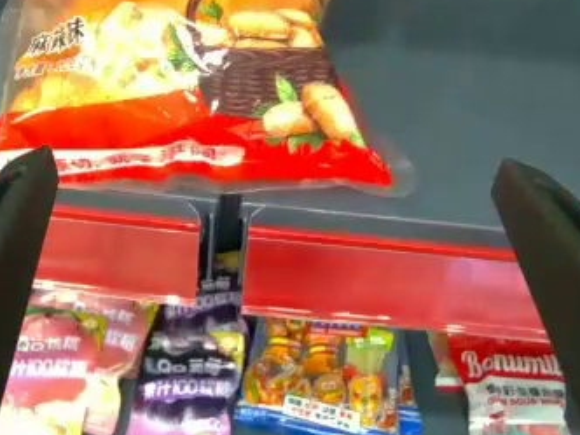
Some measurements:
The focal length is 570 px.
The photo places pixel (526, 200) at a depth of 0.118 meters.
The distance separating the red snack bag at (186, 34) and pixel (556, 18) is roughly 0.271 meters.
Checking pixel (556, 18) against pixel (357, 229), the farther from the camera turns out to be pixel (556, 18).
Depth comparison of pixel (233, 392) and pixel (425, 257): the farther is pixel (233, 392).
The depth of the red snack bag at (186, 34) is 0.233 meters.
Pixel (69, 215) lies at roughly 0.247 meters from the camera.
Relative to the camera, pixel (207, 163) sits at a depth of 0.250 meters.
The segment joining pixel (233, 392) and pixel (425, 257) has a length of 0.404 meters.
